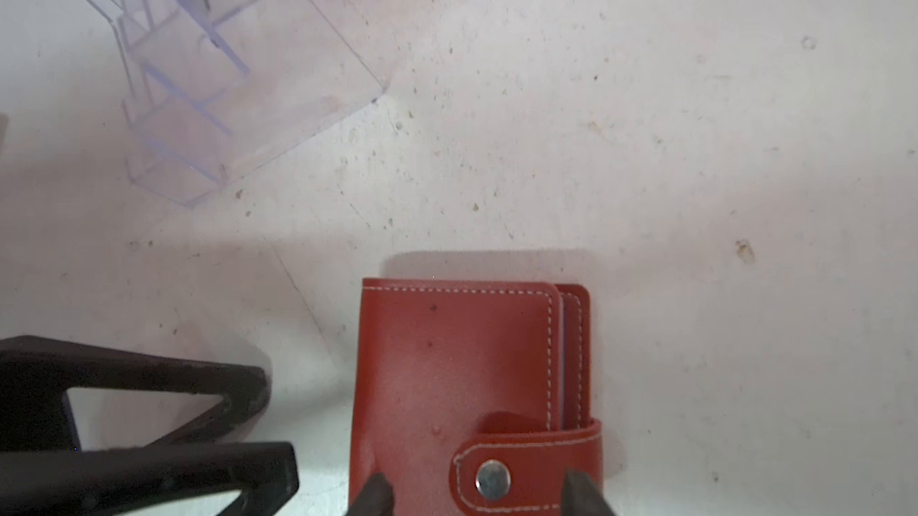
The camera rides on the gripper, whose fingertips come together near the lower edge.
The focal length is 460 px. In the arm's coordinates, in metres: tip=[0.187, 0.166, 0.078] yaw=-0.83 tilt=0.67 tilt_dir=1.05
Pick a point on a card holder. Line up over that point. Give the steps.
Card holder: pixel (458, 394)
Going straight down, the gripper lands at: (497, 447)
Offset right in the picture: about -0.013 m
Offset up in the picture: about 0.012 m
Picture right, in the arm's axes = (cos(yaw), sin(yaw)) = (cos(-0.83), sin(-0.83)) = (0.675, -0.738)
Picture up, in the arm's axes = (-sin(yaw), cos(yaw)) = (0.738, 0.675)
Move = offset right * picture right + offset up * picture up = -0.013 * (0.675, -0.738) + 0.012 * (0.738, 0.675) = (0.000, 0.018) m
New position = tip + move = (0.187, 0.166) + (0.000, 0.018) = (0.187, 0.184) m
Length of the move = sqrt(0.000^2 + 0.018^2) = 0.018 m
Lined up to begin with (within 0.02 m)? 0.018 < 0.02, so yes
